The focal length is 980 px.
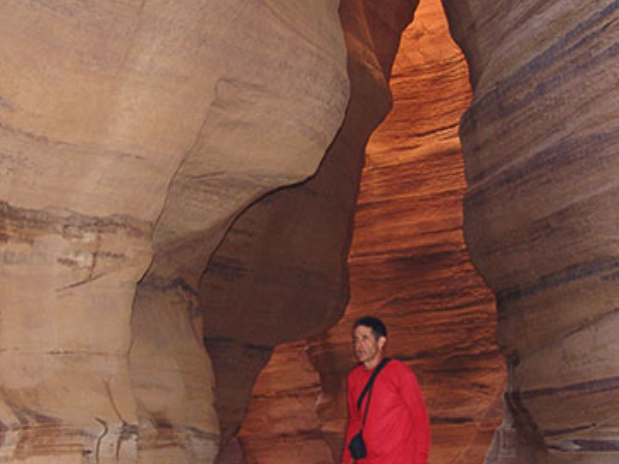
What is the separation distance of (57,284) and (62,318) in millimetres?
164

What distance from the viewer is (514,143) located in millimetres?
7070

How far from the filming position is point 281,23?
5382 mm

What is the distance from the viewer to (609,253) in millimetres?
6108

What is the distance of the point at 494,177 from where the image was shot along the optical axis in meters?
7.39

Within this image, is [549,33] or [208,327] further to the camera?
[208,327]

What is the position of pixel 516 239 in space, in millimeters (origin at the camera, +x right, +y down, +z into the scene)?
(1520, 57, 7156)

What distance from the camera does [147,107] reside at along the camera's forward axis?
190 inches

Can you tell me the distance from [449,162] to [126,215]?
27.5 ft

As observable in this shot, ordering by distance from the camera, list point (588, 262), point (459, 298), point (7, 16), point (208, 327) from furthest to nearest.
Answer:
point (459, 298), point (208, 327), point (588, 262), point (7, 16)

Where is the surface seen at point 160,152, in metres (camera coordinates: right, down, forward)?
(-0.76, -0.41, 4.96)

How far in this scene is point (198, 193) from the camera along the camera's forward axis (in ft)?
19.5

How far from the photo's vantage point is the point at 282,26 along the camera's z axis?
5.40 metres

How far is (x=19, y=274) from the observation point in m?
4.48

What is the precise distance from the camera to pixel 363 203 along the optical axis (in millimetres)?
13313

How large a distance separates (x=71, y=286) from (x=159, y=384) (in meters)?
1.10

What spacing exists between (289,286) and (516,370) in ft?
10.1

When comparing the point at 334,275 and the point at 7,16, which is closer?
the point at 7,16

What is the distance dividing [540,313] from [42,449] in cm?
393

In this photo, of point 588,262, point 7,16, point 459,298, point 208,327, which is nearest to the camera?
point 7,16

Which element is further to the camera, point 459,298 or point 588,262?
point 459,298

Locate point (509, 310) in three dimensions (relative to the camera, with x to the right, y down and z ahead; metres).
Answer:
(1.53, 0.60, 7.43)

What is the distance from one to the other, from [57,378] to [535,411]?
365cm
